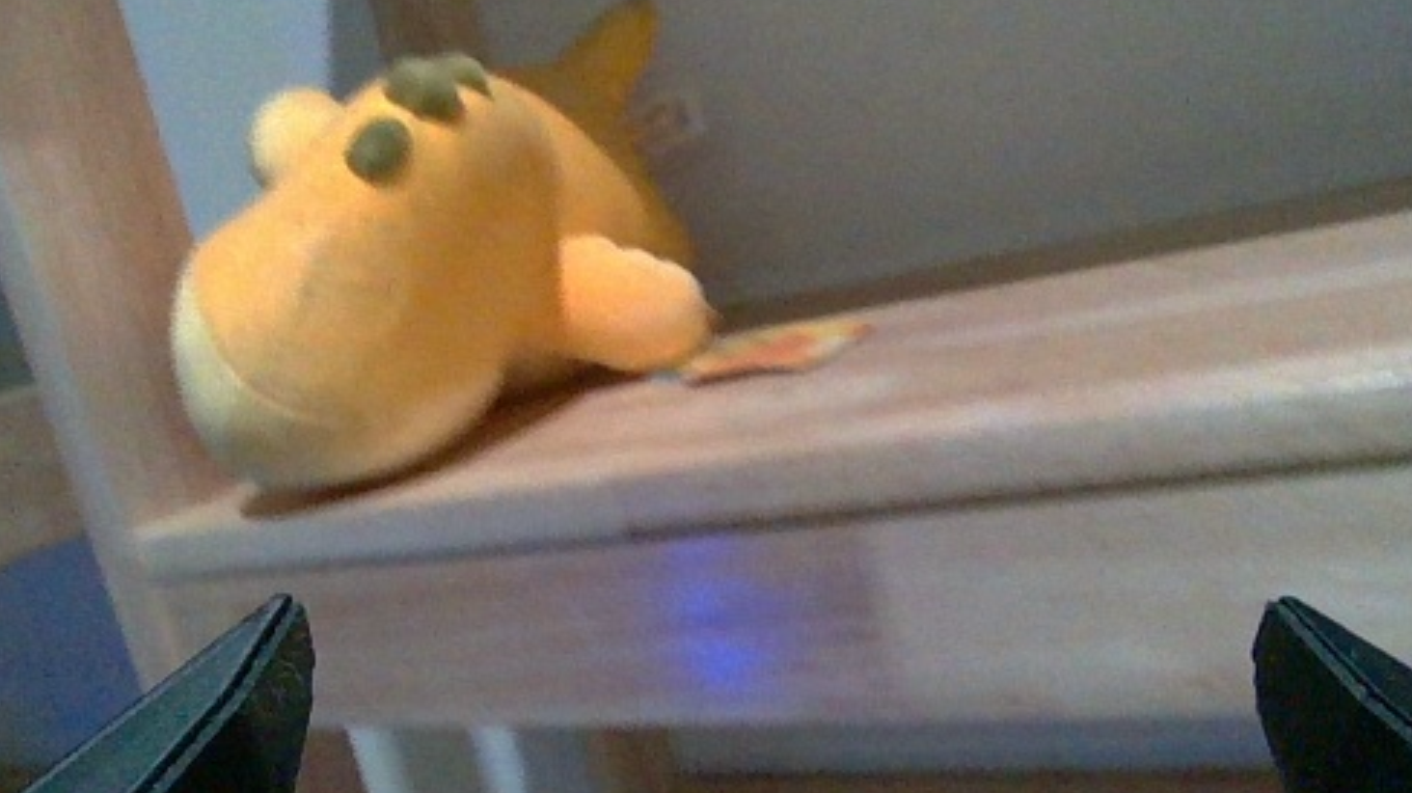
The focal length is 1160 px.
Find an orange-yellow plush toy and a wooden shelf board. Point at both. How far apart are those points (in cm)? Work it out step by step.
Orange-yellow plush toy: at (426, 270), depth ~ 34.9 cm
Wooden shelf board: at (1115, 429), depth ~ 25.4 cm
Difference in the image plane ~ 17.9 cm
Depth difference = 34.9 - 25.4 = 9.5 cm
Total distance = sqrt(difference in the image plane**2 + depth difference**2) = sqrt(17.9**2 + 9.5**2) = 20.3 cm
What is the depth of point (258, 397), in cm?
33.7
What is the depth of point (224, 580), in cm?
37.8
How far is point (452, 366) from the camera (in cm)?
36.3
